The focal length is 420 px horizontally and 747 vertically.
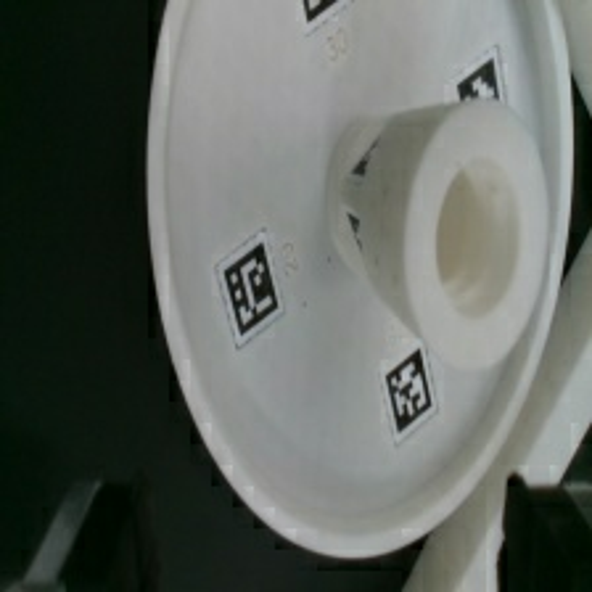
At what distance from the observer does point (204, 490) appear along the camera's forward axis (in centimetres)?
21.1

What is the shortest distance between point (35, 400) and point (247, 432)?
97 mm

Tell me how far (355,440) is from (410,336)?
0.136 ft

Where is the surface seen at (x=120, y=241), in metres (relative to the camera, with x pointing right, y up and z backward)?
(-0.082, 0.013, -0.191)

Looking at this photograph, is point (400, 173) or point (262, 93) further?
point (262, 93)

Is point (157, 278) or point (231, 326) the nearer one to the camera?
point (157, 278)

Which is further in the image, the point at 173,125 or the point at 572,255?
the point at 572,255

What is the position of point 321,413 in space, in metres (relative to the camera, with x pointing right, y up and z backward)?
(0.011, -0.035, -0.212)

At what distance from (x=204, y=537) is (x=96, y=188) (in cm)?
10.9

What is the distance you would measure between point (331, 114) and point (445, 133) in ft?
0.304

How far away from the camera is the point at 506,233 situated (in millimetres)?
120

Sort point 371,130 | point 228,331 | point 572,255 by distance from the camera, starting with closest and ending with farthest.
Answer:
point 371,130
point 228,331
point 572,255

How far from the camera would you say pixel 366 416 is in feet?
0.709

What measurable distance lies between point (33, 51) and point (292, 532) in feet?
0.543

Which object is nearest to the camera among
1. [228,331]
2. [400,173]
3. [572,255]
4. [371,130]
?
[400,173]

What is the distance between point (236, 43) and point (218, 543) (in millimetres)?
139

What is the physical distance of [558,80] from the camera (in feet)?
0.661

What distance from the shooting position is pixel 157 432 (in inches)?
8.02

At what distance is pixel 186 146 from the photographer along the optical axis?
18.6 cm

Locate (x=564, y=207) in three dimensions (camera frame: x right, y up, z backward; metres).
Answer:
(0.131, 0.023, -0.208)

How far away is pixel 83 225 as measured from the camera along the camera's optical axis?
0.187 meters

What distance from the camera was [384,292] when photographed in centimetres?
13.3

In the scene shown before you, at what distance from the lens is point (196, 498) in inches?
8.30
